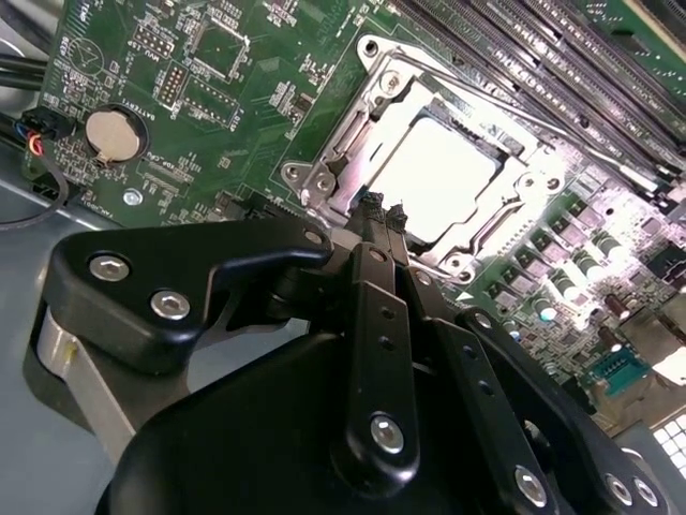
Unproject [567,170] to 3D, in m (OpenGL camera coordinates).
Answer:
(0.094, 0.035, -0.175)

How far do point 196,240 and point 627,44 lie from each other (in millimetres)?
152

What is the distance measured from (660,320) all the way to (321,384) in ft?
0.683

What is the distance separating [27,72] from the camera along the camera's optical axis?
6.49 inches

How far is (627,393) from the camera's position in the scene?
22.4cm

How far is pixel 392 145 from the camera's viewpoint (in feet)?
0.531

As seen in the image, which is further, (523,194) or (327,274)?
(523,194)

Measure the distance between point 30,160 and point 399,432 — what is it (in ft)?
0.609

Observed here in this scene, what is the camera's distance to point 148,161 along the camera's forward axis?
0.173m

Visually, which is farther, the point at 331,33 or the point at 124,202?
the point at 124,202

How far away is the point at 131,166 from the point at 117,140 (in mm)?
14

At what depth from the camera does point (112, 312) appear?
0.066 metres

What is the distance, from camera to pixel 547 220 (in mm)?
187

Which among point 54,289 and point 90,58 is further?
point 90,58

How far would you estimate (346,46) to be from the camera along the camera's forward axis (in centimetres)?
15.1

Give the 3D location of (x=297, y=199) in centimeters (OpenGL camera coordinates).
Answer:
(-1.9, 2.4, -18.1)

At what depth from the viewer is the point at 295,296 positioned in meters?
0.108

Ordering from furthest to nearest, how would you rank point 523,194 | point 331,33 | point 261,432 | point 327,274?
point 523,194, point 331,33, point 327,274, point 261,432

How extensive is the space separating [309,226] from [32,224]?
121mm

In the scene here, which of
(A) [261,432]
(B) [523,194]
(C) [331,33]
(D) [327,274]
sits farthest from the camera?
(B) [523,194]

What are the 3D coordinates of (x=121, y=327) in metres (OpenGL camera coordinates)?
(-0.035, -0.011, -0.067)

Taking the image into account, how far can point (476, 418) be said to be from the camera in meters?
0.073

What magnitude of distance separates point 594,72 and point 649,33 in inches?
1.15
